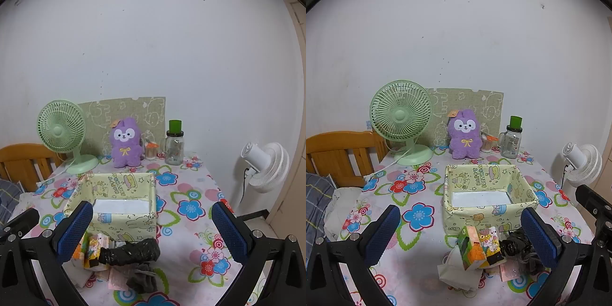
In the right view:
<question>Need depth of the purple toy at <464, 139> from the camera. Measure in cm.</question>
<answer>58.5</answer>
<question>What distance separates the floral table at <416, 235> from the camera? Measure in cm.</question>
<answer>27.7</answer>
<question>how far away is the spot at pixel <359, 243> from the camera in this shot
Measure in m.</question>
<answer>0.054</answer>
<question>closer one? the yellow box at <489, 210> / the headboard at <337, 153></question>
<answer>yellow box</answer>
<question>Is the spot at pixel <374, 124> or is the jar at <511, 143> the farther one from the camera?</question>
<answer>jar at <511, 143></answer>
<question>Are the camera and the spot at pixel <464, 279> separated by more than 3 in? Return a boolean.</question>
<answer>True</answer>
